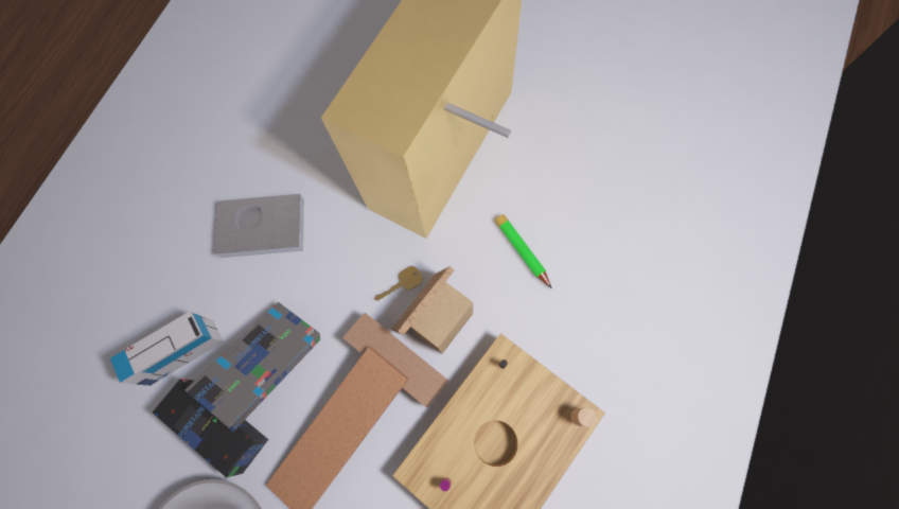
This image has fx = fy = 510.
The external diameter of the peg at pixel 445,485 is 0.9 cm.
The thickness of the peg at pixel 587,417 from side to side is 1.6 cm.
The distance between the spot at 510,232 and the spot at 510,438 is 21.2 cm.
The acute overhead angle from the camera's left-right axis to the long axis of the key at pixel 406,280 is 32°.
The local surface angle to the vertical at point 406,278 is 90°.
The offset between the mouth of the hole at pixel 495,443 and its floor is 2.4 cm.
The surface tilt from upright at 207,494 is 44°.
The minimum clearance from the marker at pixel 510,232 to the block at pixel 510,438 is 7.5 cm.
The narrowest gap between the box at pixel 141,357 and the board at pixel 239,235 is 7.1 cm.
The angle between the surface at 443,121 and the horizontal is 90°.
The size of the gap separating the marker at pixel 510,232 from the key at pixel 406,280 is 10.1 cm.
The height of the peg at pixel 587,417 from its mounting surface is 3.7 cm.
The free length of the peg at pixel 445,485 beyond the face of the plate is 2.2 cm.
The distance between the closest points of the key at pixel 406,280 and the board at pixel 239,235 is 10.0 cm.
